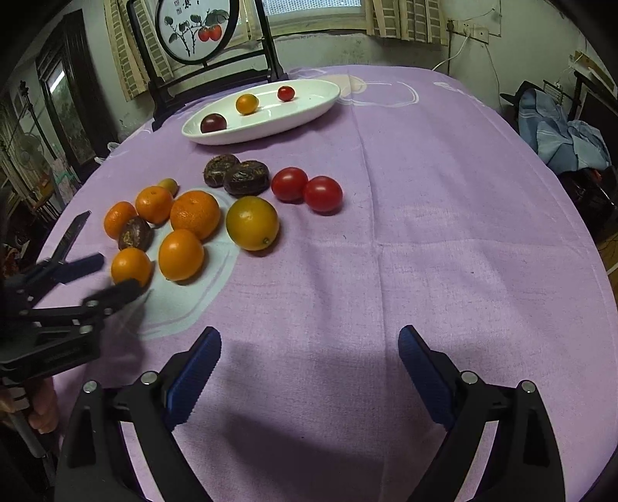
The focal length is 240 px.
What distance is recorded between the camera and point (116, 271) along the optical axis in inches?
5.74

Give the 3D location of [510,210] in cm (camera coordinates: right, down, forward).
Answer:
(17.8, -4.7, 15.3)

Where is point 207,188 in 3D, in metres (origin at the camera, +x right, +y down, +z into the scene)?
(-0.111, -0.082, 0.232)

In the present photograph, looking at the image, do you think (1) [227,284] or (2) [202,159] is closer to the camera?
(1) [227,284]

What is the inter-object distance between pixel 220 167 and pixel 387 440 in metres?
0.266

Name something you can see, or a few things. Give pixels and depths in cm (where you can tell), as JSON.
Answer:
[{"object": "round painted screen", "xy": [192, 30]}, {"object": "yellow-green fruit", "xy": [252, 223], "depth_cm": 14.9}]

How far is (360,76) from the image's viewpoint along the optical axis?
385 millimetres

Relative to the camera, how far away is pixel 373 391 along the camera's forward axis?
0.347 ft

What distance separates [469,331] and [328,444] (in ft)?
0.319

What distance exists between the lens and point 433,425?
8.8 centimetres

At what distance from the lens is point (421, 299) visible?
0.423 ft

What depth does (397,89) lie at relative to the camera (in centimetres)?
32.6

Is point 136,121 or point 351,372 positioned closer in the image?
point 351,372

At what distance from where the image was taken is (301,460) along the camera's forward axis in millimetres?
89

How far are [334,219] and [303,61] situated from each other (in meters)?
1.117

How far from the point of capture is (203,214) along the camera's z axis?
0.564 feet

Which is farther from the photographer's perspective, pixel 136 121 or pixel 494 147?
pixel 136 121

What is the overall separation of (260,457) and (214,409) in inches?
1.50
